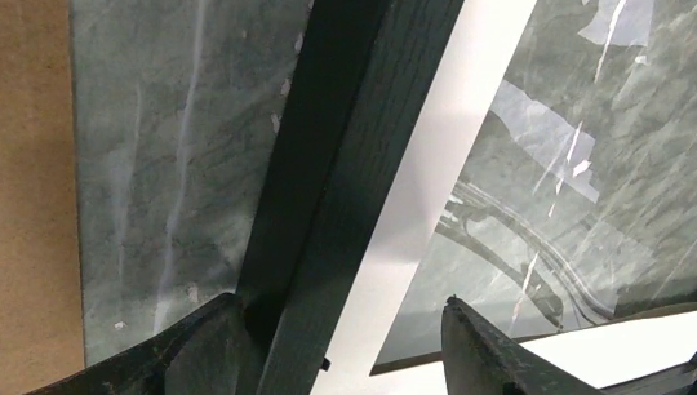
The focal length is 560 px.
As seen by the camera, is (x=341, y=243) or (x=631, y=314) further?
(x=631, y=314)

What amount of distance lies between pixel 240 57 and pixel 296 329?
0.223 feet

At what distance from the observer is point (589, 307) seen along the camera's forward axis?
277 mm

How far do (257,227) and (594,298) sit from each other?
19.9 centimetres

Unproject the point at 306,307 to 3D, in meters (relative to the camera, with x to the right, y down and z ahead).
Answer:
(-0.011, 0.028, 0.142)

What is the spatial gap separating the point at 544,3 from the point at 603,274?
0.518 ft

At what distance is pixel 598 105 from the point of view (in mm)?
190

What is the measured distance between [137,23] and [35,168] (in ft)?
0.116

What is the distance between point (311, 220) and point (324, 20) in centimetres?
4.3

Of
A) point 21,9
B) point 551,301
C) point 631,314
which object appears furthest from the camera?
point 631,314

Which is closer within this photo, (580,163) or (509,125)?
(509,125)

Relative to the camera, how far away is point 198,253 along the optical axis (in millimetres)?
145

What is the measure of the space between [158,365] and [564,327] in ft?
0.768

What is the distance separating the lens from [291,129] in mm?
133

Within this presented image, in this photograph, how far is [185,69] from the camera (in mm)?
119

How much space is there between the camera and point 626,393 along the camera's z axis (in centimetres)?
34.2

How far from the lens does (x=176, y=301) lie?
150 millimetres

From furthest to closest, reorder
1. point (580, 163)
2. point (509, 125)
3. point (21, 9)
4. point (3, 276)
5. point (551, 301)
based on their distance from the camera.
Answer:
point (551, 301) > point (580, 163) > point (509, 125) > point (3, 276) > point (21, 9)

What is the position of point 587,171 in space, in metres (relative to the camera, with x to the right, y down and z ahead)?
(0.091, -0.010, 0.209)

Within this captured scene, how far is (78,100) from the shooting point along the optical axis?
4.40 inches

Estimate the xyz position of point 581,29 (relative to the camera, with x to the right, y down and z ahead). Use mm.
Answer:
(69, -50, 167)

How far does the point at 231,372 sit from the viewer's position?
5.20 inches

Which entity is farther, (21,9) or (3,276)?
(3,276)
